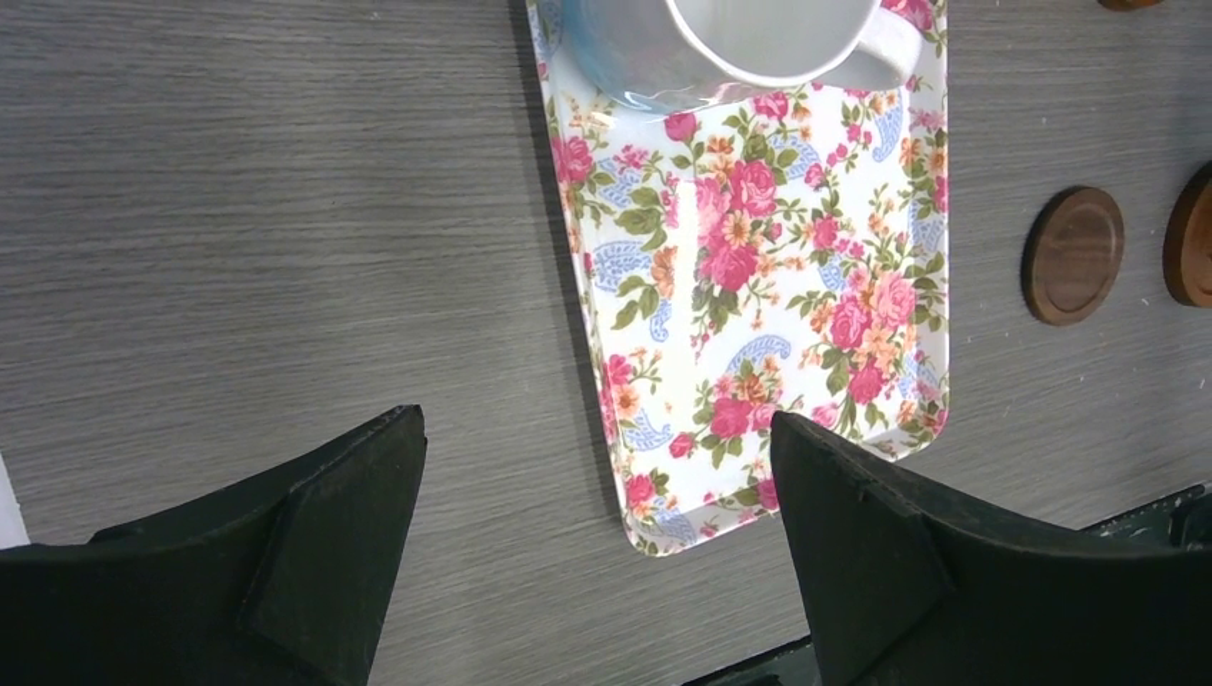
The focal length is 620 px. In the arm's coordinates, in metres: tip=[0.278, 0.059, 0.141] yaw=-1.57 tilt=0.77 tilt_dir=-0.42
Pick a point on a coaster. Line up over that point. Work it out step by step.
Coaster: at (1075, 243)
Going straight down, the gripper lands at: (491, 336)
Error right in the picture ≈ 0.377 m
Error up in the picture ≈ 0.037 m
Picture right, in the arm's axes = (cos(yaw), sin(yaw)) = (cos(-1.57), sin(-1.57)) = (0.001, -1.000)
Picture up, in the arm's axes = (-sin(yaw), cos(yaw)) = (1.000, 0.001)
Move = error right * picture right + error up * picture up = 0.377 * (0.001, -1.000) + 0.037 * (1.000, 0.001) = (0.037, -0.377) m
New position = tip + move = (0.278, 0.059) + (0.037, -0.377) = (0.315, -0.318) m
Distance to move = sqrt(0.037^2 + (-0.377)^2) = 0.379 m
Lined up before moving (within 0.02 m)? 0.379 >= 0.02, so no
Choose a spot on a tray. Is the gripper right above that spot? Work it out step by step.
Tray: at (755, 210)
Going straight down, the gripper lands at: (491, 336)
Error right in the picture ≈ 0.131 m
Error up in the picture ≈ 0.055 m
Picture right, in the arm's axes = (cos(yaw), sin(yaw)) = (cos(-1.57), sin(-1.57)) = (0.001, -1.000)
Picture up, in the arm's axes = (-sin(yaw), cos(yaw)) = (1.000, 0.001)
Move = error right * picture right + error up * picture up = 0.131 * (0.001, -1.000) + 0.055 * (1.000, 0.001) = (0.055, -0.131) m
New position = tip + move = (0.278, 0.059) + (0.055, -0.131) = (0.333, -0.072) m
Distance to move = sqrt(0.055^2 + (-0.131)^2) = 0.142 m
Lined up (within 0.02 m)? 0.142 >= 0.02, so no
